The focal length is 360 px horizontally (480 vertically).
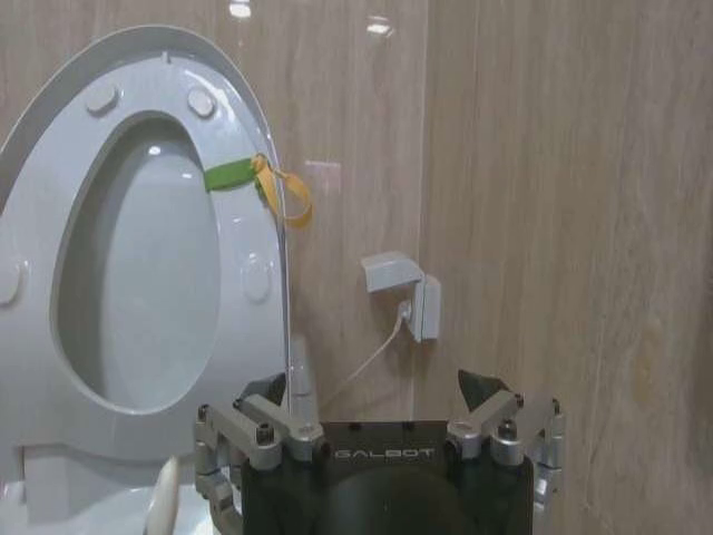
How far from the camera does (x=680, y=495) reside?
271mm

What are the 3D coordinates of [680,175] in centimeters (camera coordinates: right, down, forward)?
(24.8, -5.9, 27.5)

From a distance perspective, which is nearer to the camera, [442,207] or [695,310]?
[695,310]

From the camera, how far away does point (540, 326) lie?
43.3 cm

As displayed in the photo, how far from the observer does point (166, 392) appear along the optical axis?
1.634ft

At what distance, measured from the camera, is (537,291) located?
44.1cm

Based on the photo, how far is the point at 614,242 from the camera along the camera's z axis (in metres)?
0.332

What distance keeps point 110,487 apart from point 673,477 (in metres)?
0.570

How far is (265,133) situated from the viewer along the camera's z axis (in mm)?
503

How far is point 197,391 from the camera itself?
43.3cm

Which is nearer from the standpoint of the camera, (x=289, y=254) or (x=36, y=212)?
(x=36, y=212)

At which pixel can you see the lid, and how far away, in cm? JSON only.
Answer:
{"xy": [146, 302], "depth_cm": 50.8}

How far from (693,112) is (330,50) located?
2.218 feet

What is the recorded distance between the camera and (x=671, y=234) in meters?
0.281

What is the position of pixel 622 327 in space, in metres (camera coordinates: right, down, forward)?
(0.238, 0.033, 0.323)

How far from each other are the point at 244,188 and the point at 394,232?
42.6 cm

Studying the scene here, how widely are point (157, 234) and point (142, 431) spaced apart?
205 millimetres

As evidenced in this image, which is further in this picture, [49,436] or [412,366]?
[412,366]
